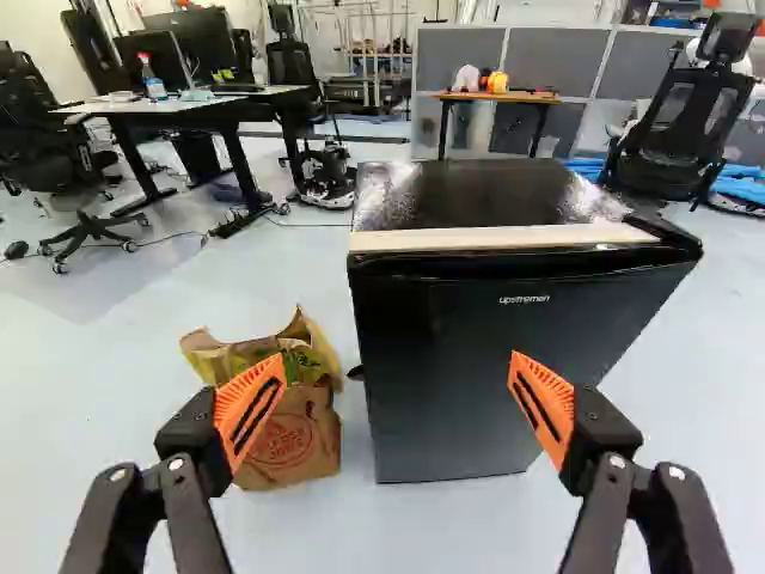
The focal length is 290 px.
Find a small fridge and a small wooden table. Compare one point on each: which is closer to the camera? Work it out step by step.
Small fridge: pixel (442, 348), depth ≈ 44.2 cm
Small wooden table: pixel (495, 95), depth ≈ 224.1 cm
Depths: 44.2 < 224.1
Closer: small fridge
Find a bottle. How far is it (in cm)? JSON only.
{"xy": [153, 80], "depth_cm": 152.4}
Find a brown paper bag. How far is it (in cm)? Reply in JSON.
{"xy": [293, 438], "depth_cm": 76.3}
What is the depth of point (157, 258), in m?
1.783
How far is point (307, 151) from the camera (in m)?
2.503
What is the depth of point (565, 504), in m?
0.813
